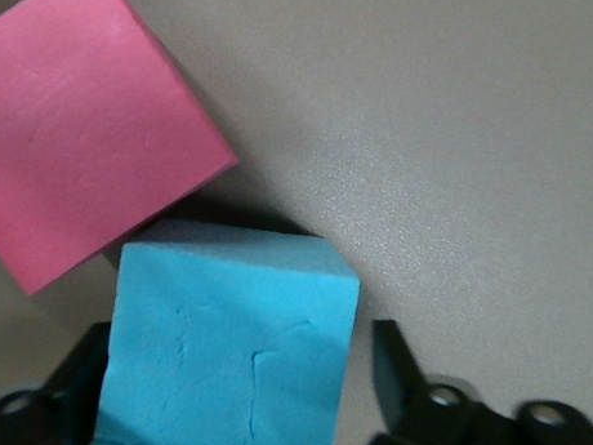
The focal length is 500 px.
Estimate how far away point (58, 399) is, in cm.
11.5
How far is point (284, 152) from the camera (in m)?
0.180
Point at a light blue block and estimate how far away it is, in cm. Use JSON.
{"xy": [233, 317], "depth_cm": 11.9}
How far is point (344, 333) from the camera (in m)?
0.120
